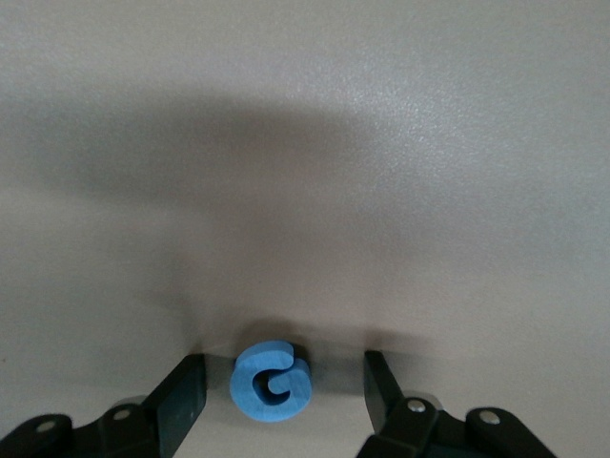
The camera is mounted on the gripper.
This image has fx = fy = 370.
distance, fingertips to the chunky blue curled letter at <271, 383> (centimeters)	2.4
